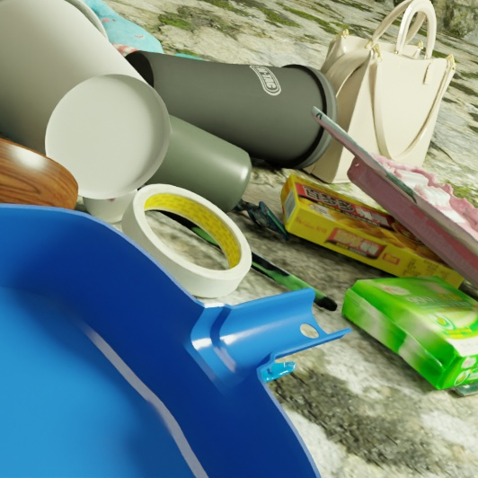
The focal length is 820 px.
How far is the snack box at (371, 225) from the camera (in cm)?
69.3
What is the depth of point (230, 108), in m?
0.722
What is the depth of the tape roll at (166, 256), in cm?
57.0
